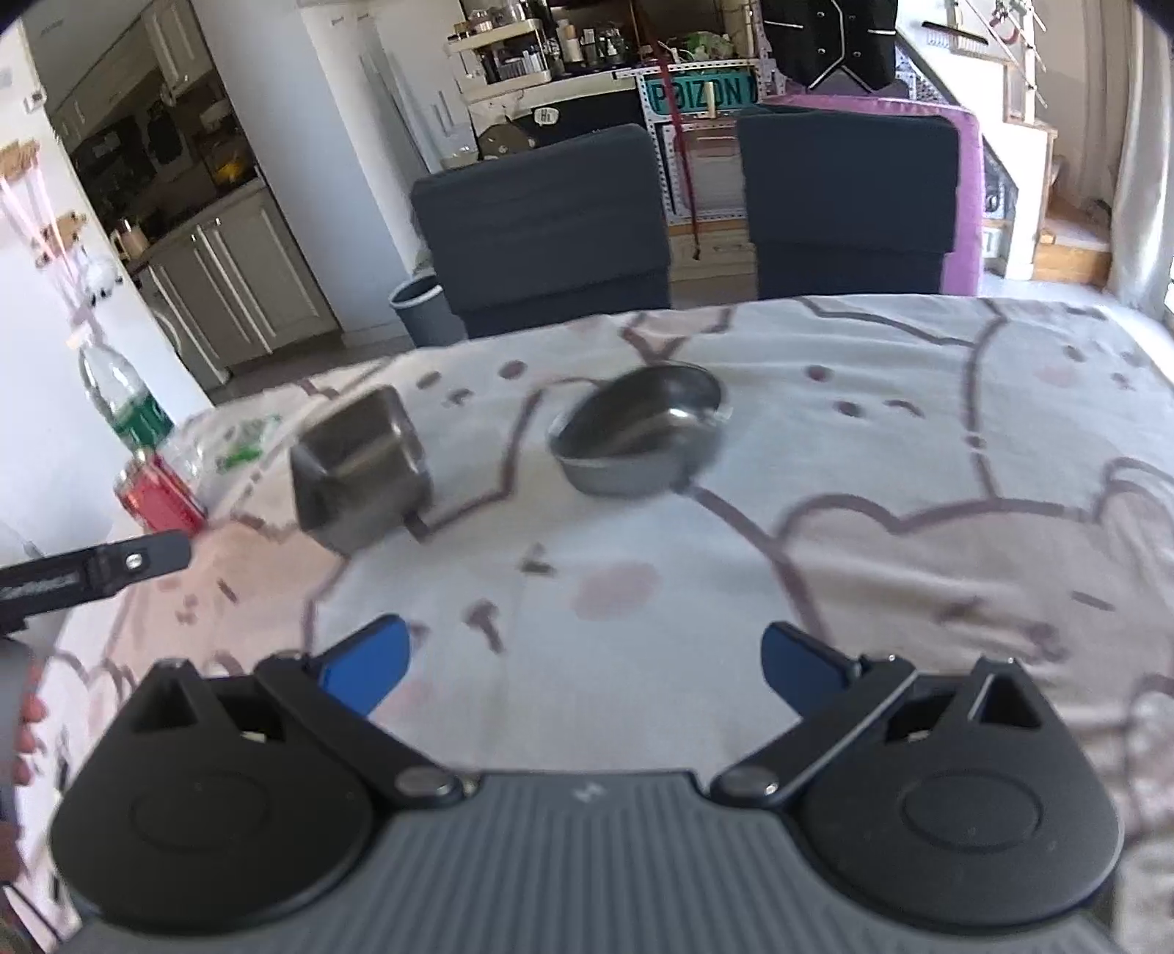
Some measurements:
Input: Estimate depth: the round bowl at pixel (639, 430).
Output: About 37.5 cm
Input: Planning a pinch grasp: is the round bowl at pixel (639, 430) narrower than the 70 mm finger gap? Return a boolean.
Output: False
